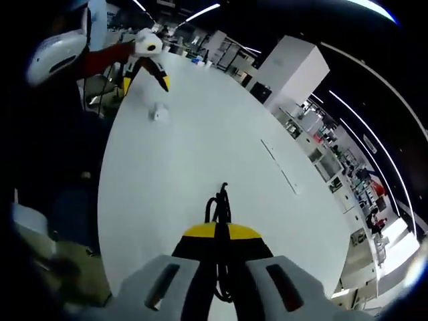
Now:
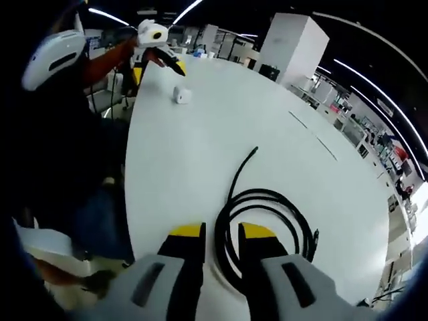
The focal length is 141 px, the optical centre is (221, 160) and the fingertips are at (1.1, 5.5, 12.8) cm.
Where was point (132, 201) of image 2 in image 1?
[104, 200]
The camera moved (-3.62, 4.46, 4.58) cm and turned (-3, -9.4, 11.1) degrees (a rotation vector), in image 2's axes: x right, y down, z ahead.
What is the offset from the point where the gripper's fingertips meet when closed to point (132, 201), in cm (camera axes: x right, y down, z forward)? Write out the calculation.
Same point in image 1: (104, 200)
Lens distortion: too large to triangulate
Depth by eye ≈ 13.5 cm
Right of the camera ≈ -10.4 cm
Down from the camera ≈ 4.8 cm
From the fingertips = (right, down, depth) - fingertips = (-10.4, 4.8, 13.5) - (1.1, 5.5, 12.8) = (-11.5, -0.7, 0.7) cm
If I closed now, would that point be between the fingertips? no
